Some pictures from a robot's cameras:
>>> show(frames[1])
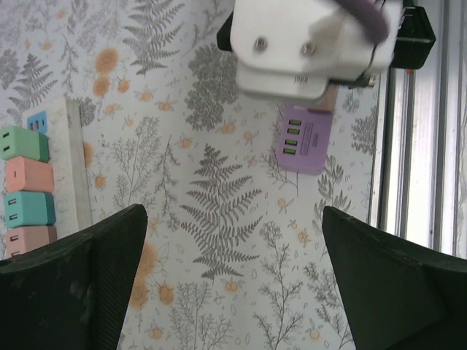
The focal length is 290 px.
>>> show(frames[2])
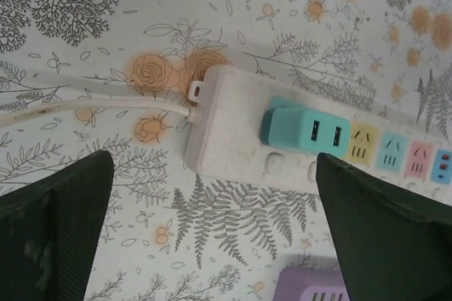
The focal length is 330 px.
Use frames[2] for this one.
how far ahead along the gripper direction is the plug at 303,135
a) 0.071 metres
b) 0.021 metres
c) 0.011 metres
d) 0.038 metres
d
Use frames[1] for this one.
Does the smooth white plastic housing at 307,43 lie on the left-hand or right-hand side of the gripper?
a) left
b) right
b
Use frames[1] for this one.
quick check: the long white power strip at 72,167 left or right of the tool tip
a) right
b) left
b
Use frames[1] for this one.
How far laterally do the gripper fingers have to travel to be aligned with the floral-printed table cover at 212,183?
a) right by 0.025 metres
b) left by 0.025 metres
b
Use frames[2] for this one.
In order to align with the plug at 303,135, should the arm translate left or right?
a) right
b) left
a
